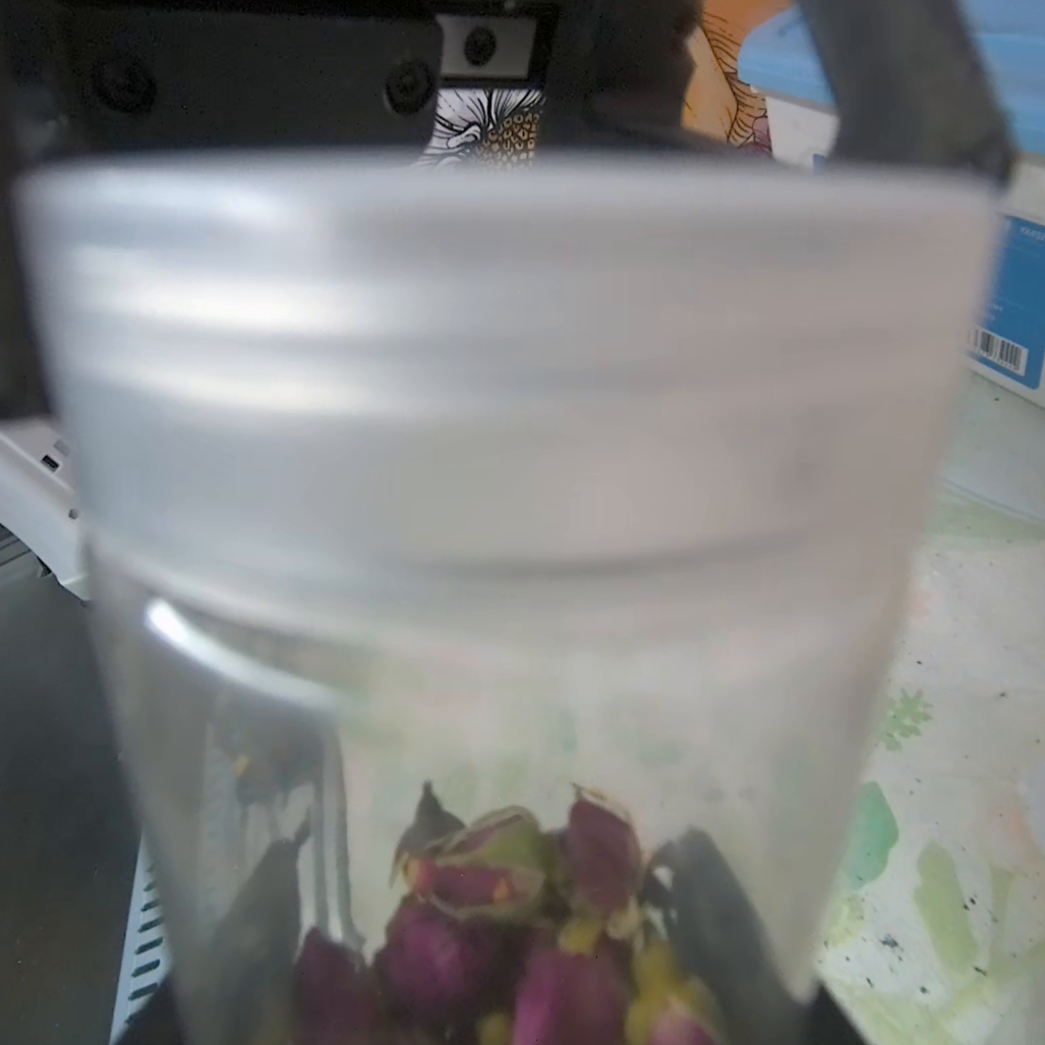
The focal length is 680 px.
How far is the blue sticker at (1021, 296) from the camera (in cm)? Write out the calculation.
Physical size: about 9.1 cm
Edges: (1004, 374), (1038, 223)
Size in the image = sqrt((1038 - 1004)^2 + (374 - 223)^2) = 155 px
Distance from the camera = focal length * physical size / size in the image = 680 * 9.1 / 155 = 39.9 cm
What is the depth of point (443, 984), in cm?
6.9
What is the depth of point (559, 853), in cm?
8.1
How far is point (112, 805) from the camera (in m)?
0.47
